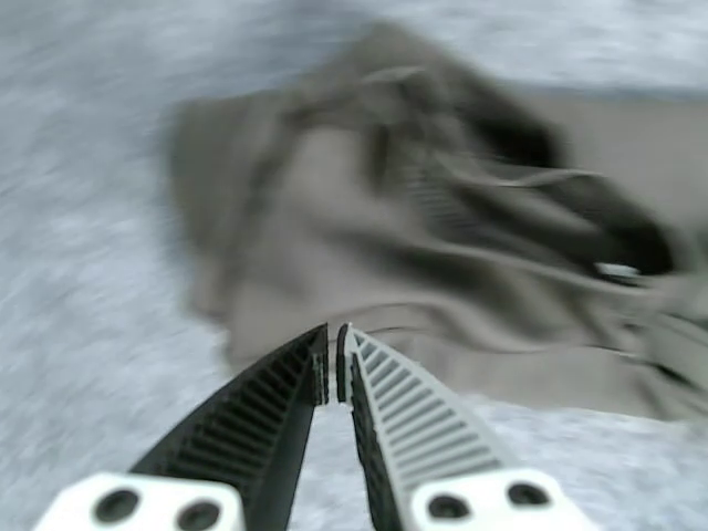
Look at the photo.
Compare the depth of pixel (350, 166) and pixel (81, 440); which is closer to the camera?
pixel (350, 166)
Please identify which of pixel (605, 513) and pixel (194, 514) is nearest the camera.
pixel (194, 514)
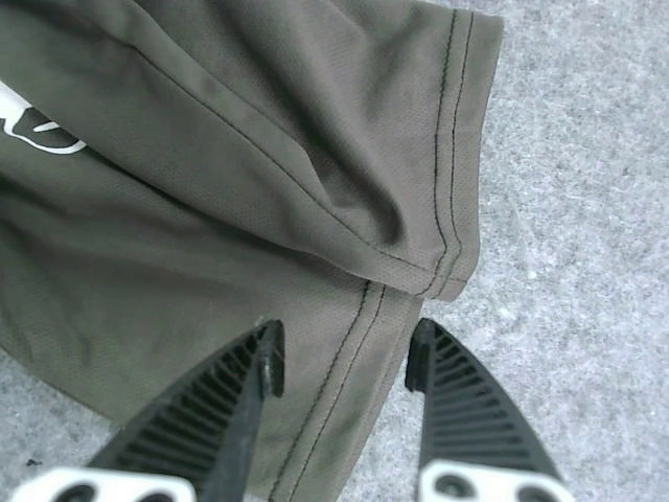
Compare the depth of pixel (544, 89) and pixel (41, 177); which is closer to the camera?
pixel (41, 177)
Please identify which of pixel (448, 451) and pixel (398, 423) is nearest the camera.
pixel (448, 451)
